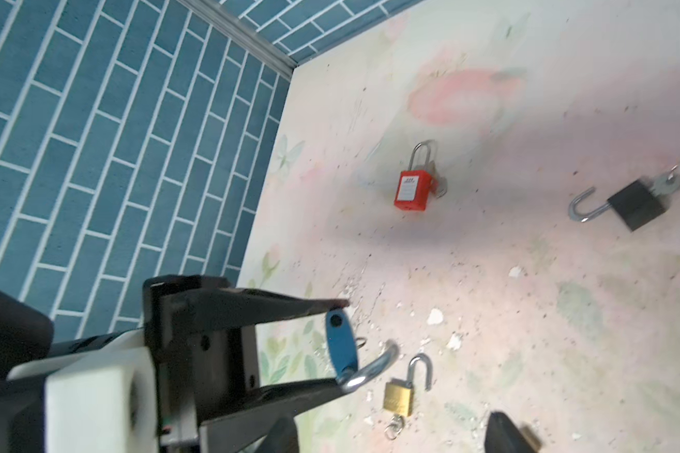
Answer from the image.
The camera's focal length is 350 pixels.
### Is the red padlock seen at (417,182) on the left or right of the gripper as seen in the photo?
right

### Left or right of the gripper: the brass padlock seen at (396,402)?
right

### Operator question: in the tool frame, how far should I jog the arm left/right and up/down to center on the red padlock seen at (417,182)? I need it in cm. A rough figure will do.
4 cm to the right; 6 cm down

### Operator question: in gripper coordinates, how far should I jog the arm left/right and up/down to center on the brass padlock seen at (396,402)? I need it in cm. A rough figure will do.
1 cm to the right; 24 cm down

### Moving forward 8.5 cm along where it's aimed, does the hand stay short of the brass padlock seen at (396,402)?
yes

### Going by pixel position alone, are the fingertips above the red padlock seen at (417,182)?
no

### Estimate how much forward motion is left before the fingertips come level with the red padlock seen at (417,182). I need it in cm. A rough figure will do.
36 cm

